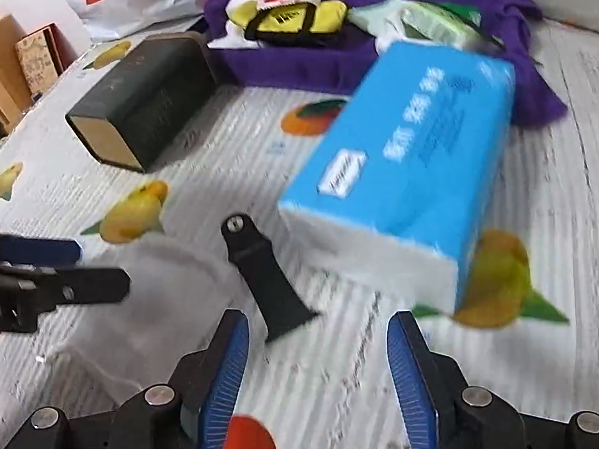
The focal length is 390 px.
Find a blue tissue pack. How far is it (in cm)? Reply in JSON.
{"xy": [386, 205], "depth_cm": 16.7}
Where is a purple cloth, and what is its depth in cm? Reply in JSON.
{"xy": [336, 70], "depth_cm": 29.6}
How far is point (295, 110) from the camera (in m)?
0.310
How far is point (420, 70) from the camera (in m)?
0.218
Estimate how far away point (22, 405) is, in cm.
19.2
